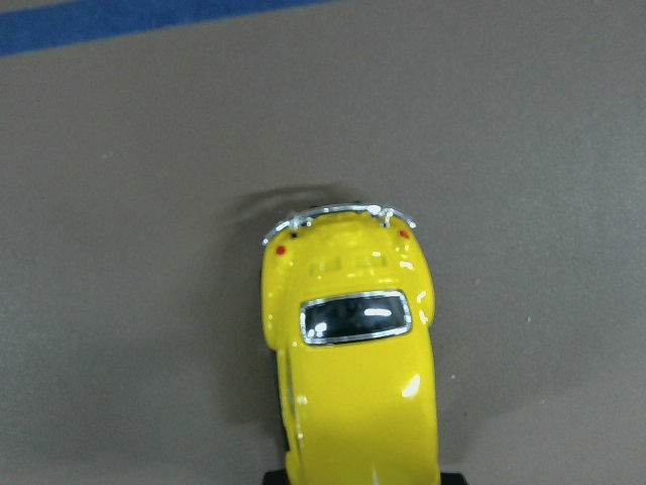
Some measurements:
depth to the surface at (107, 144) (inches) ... 6
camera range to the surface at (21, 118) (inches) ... 5
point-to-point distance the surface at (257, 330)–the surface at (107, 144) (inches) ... 3
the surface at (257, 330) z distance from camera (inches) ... 6
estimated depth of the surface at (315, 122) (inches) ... 6
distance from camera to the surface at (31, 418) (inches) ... 6
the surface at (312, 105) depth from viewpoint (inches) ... 6
